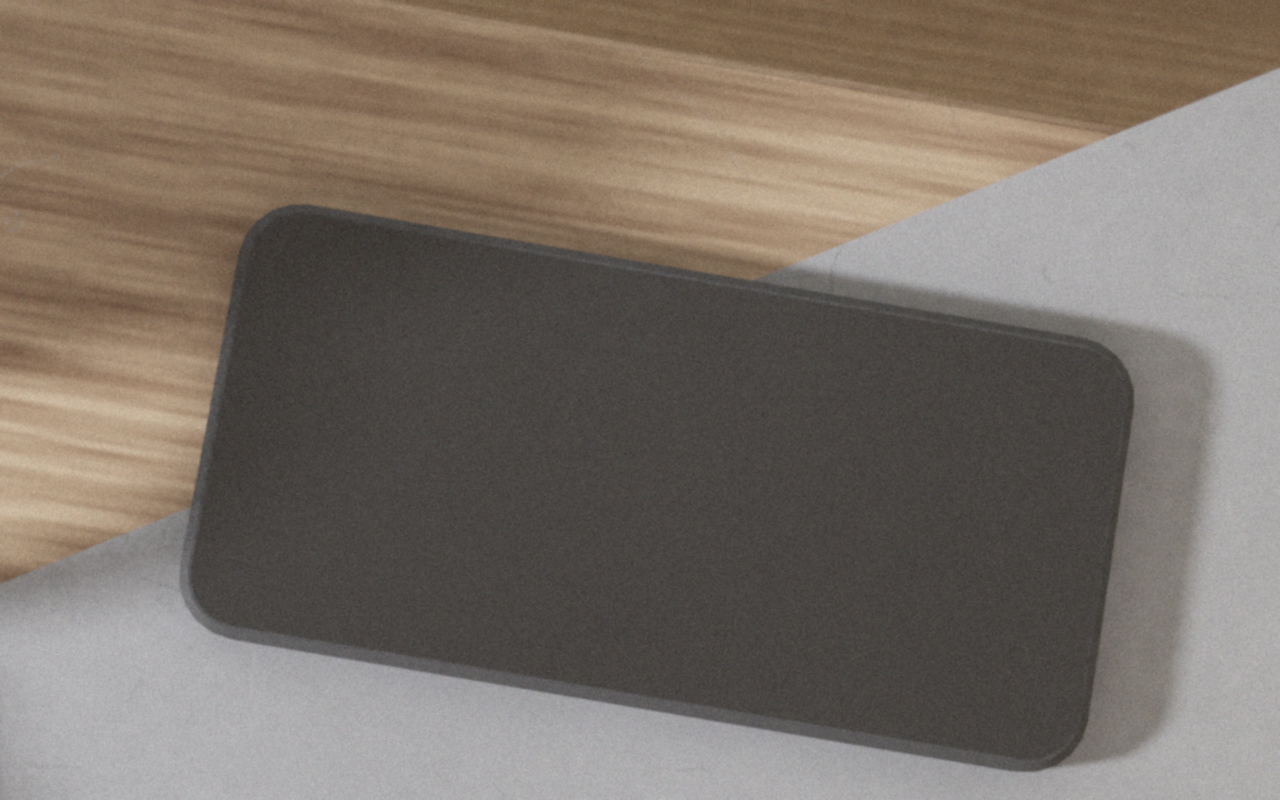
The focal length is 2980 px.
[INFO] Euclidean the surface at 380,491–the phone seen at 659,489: 45 mm
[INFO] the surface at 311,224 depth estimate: 485 mm
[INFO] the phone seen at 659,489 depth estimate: 482 mm
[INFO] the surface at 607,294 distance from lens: 485 mm
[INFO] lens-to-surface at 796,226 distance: 497 mm
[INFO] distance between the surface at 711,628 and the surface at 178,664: 87 mm
